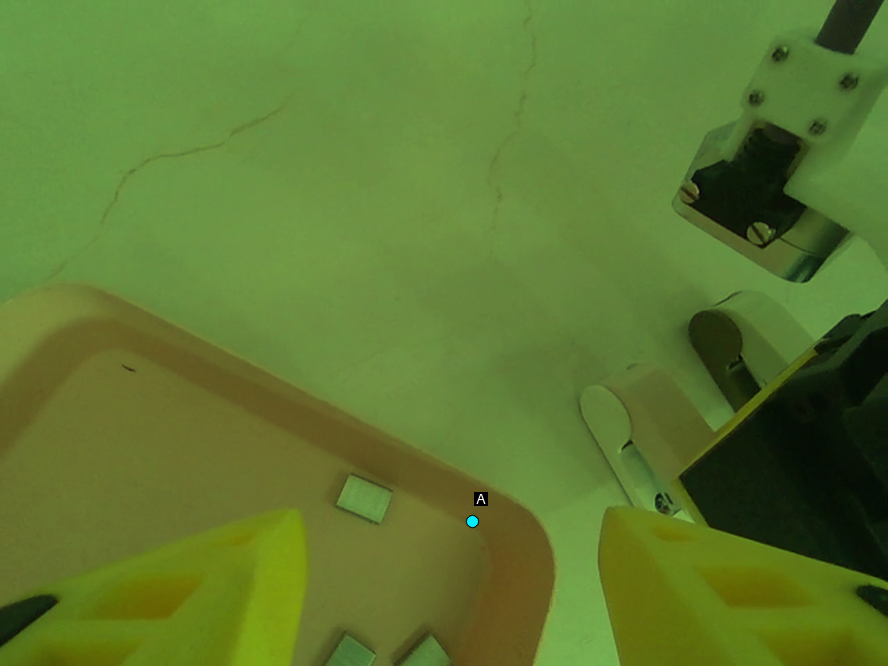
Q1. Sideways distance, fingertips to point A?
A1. Right: 8 mm

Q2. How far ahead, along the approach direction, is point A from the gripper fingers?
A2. 78 mm

